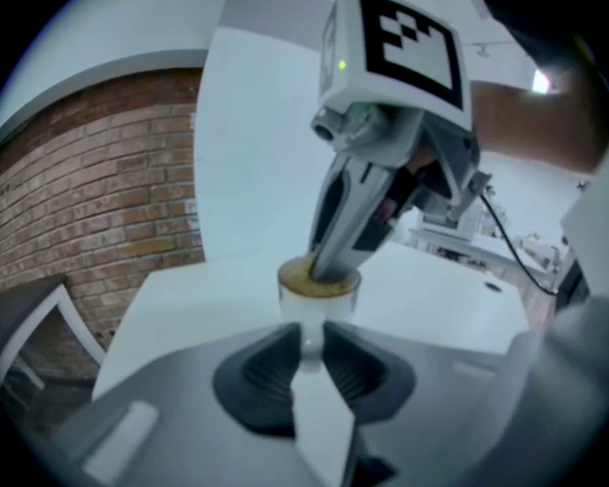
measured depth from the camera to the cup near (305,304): 11.4 cm
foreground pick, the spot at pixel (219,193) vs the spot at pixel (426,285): The spot at pixel (426,285)
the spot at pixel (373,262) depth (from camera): 38.8 cm
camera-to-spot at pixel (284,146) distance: 38.1 cm
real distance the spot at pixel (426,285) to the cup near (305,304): 32.6 cm
